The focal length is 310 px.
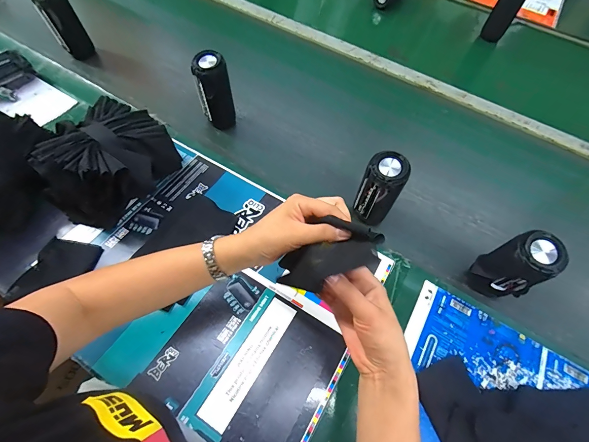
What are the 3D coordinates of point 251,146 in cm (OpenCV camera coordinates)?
(-9.2, -16.1, 66.0)

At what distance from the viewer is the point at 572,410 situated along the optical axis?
0.416m

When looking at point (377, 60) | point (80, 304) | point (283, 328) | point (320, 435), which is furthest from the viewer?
point (377, 60)

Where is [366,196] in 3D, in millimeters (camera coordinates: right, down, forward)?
(121, -40, 511)

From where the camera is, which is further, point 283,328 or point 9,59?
point 9,59

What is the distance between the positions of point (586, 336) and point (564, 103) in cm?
73.4

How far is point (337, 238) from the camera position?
32.3 centimetres

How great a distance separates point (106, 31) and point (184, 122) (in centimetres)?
80.3

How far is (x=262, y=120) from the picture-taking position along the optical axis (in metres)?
0.684

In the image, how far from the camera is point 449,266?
53.8 centimetres

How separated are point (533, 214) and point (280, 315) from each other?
537 mm

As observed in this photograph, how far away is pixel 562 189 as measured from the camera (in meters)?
0.630

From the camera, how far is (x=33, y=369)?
24.4cm

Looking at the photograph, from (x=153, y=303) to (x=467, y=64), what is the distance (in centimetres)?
110.5

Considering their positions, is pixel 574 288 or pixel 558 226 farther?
pixel 558 226

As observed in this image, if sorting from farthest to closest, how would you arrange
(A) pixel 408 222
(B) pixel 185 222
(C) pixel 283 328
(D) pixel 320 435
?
(A) pixel 408 222
(B) pixel 185 222
(C) pixel 283 328
(D) pixel 320 435

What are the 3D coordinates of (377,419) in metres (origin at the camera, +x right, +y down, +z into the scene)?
(0.083, 0.197, 0.303)

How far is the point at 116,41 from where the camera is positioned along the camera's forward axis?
3.496ft

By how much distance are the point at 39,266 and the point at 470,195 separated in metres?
0.768

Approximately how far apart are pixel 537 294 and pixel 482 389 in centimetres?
20.1

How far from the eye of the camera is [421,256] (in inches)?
21.49

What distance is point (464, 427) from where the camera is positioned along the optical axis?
0.400 meters

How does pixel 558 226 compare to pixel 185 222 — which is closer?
pixel 185 222
